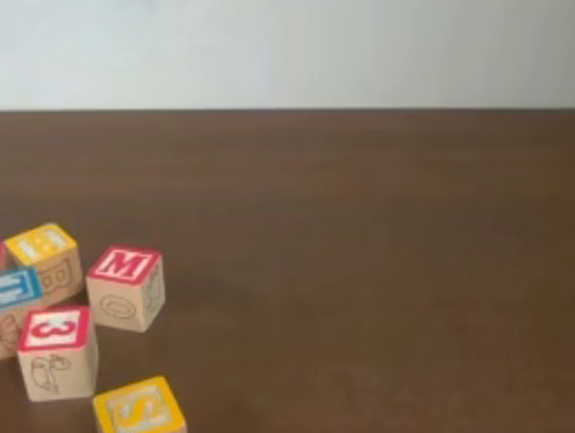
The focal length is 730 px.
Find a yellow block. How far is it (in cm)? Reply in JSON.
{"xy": [139, 414], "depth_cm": 28.6}
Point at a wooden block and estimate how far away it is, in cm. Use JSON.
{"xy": [125, 284], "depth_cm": 36.5}
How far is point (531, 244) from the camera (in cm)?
44.9
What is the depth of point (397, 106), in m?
0.636
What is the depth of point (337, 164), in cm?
54.3
